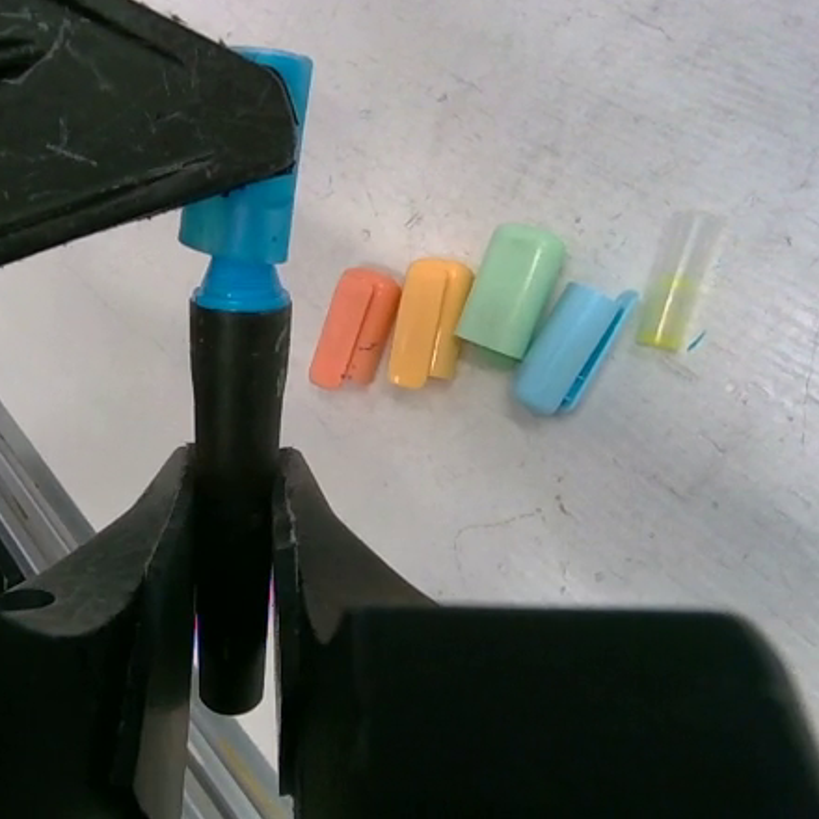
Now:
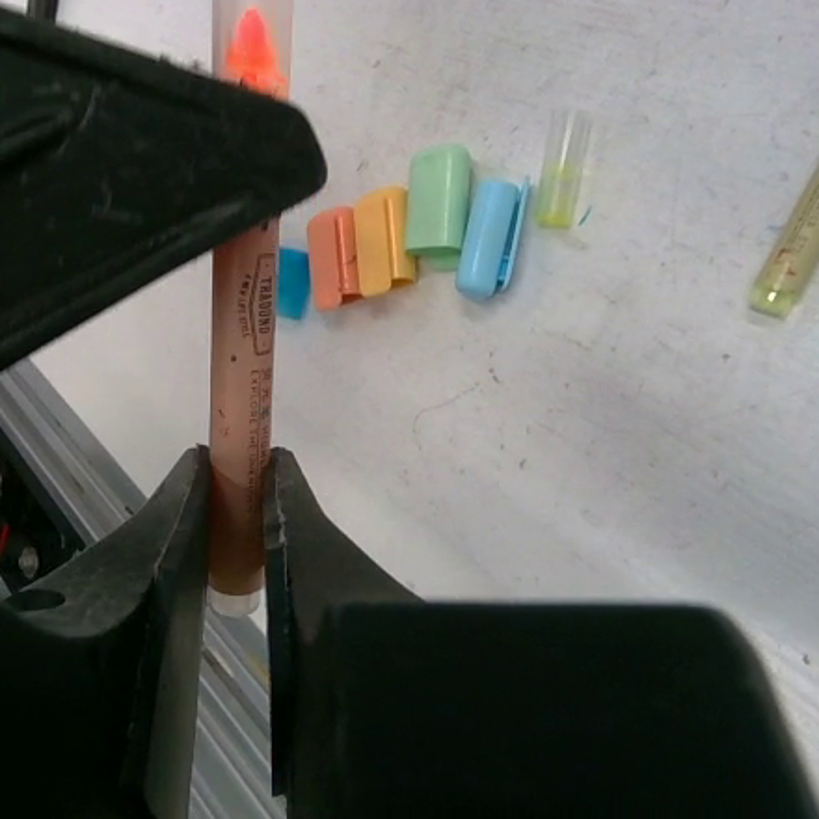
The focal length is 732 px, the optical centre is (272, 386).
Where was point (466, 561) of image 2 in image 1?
hidden
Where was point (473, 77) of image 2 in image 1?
[568, 141]
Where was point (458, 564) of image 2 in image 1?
hidden
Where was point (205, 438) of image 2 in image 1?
hidden
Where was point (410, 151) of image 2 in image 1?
[477, 215]
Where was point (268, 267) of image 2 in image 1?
moved
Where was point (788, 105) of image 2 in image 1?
out of view
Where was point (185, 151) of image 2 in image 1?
moved
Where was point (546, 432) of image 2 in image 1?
[620, 583]
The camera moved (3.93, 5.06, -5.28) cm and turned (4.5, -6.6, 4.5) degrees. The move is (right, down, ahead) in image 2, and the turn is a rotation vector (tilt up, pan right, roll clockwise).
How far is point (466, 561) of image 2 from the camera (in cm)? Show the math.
In image 1: hidden, so can't triangulate
Estimated depth ≈ 26.9 cm
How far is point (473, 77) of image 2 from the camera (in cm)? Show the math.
In image 1: (568, 141)
Lens distortion: small
Without the rotation = (568, 141) rotated by (-4.5, 6.6, -4.5) degrees = (643, 166)
Disparity in x = 643 − 473 = 170 px
Pixels from centre = 643 − 272 = 371 px
Depth = (focal length × move right − pixels from centre × move ahead) ÷ disparity = (732 × 3.93 − 371 × (-5.28)) ÷ 170 = (2876.76 − (-1958.88)) ÷ 170 = 4835.64 ÷ 170 = 28.4 cm
